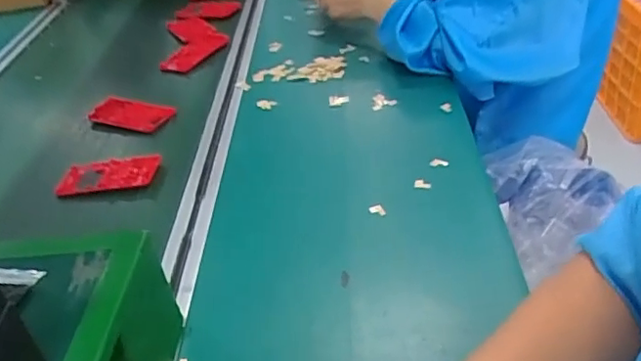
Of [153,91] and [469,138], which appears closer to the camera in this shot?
[469,138]

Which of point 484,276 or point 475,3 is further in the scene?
point 484,276

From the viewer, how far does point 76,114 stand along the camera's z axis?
42.01 inches

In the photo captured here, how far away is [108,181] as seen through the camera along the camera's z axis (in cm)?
71.4

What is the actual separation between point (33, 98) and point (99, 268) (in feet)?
2.350

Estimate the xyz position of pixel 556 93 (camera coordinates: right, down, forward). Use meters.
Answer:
(0.369, -0.133, 0.929)

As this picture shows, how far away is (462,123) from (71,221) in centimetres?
60.9

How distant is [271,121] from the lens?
0.834 metres

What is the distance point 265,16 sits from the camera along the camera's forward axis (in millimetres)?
1073

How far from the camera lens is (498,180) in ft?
2.809

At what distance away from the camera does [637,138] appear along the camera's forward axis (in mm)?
1793

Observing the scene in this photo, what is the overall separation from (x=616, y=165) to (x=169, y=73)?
1456mm

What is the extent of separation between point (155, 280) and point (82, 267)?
0.060 m

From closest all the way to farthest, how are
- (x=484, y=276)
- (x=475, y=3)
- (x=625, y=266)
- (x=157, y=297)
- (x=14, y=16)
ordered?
(x=625, y=266)
(x=157, y=297)
(x=475, y=3)
(x=484, y=276)
(x=14, y=16)

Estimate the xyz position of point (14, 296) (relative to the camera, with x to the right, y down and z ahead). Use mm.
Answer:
(-211, 81, 409)

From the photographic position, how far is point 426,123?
82.6 centimetres

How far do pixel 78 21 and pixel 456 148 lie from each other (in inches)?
37.95

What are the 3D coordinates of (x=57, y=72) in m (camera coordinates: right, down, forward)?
(-0.518, -0.207, 1.213)

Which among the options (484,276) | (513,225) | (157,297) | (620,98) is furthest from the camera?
(620,98)

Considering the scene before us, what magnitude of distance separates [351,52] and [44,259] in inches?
24.19

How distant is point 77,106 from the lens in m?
1.077

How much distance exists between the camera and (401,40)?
2.768 ft

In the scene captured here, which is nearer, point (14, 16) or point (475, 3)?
point (475, 3)
